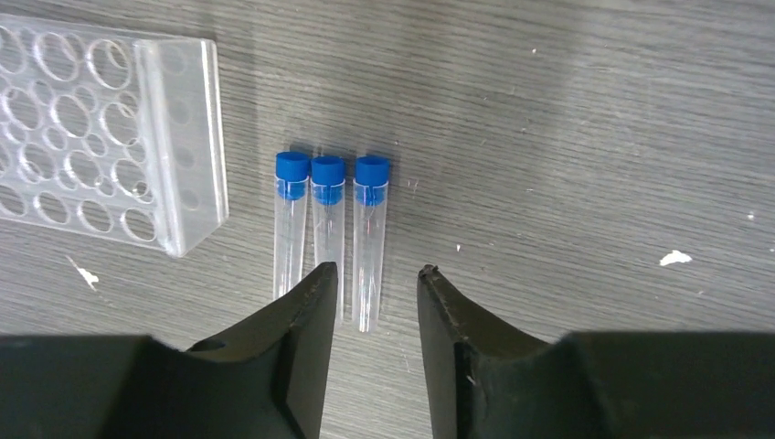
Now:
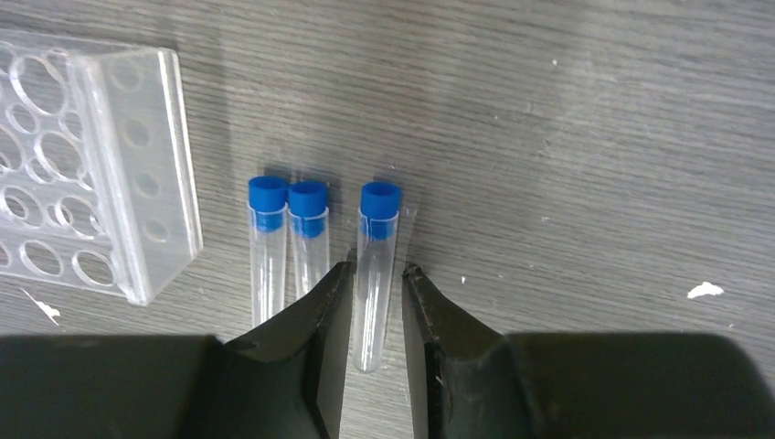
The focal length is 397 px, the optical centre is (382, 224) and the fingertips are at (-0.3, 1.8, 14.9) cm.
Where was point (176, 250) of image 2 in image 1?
[205, 218]
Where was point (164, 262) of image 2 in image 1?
[193, 230]
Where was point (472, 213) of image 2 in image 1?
[466, 185]
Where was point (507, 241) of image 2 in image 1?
[497, 211]
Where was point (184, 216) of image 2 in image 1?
[214, 187]
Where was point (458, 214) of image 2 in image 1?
[453, 186]
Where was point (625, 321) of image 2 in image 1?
[605, 288]
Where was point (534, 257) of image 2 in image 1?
[521, 226]
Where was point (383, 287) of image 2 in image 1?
[380, 254]
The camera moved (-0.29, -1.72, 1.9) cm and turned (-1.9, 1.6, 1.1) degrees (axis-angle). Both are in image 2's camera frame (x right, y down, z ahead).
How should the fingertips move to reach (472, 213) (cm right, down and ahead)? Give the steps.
Same point in image 1: (466, 185)
Lens distortion: small
With the camera's turn undone = (466, 185) rotated by (1.9, -1.6, -1.1) degrees = (454, 170)
Parallax in y = 170 - 213 = -43 px
Pixels from centre = 170 - 224 = -54 px
Depth = (focal length * move down - pixels from centre * move ahead) / parallax = (397 * (-1.72) - (-54) * 1.9) / (-43) = (-682.84 - (-102.6)) / (-43) = -580.24 / (-43) = 13.5 cm
Right of the camera = (x - centre x) * depth / focal length = (472 - 382) * 13.5 / 397 = 3.1 cm
Down from the camera = (y - centre y) * depth / focal length = (213 - 224) * 13.5 / 397 = -0.4 cm
Offset = (right, down, depth) - fingertips = (3.1, -0.4, 13.5) - (-0.3, 1.8, 14.9) = (3.4, -2.2, -1.4) cm
Between the fingers? no
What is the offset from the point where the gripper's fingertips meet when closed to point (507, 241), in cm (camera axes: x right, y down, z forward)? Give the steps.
Same point in image 1: (497, 211)
Lens distortion: small
With the camera's turn undone = (497, 211) rotated by (1.9, -1.6, -1.1) degrees = (485, 196)
Parallax in y = 196 - 241 = -45 px
Pixels from centre = 196 - 224 = -28 px
Depth = (focal length * move down - pixels from centre * move ahead) / parallax = (397 * (-1.72) - (-28) * 1.9) / (-45) = (-682.84 - (-53.2)) / (-45) = -629.64 / (-45) = 14.0 cm
Right of the camera = (x - centre x) * depth / focal length = (507 - 382) * 14.0 / 397 = 4.4 cm
Down from the camera = (y - centre y) * depth / focal length = (241 - 224) * 14.0 / 397 = 0.6 cm
Offset = (right, down, depth) - fingertips = (4.4, 0.6, 14.0) - (-0.3, 1.8, 14.9) = (4.7, -1.2, -0.9) cm
Between the fingers? maybe
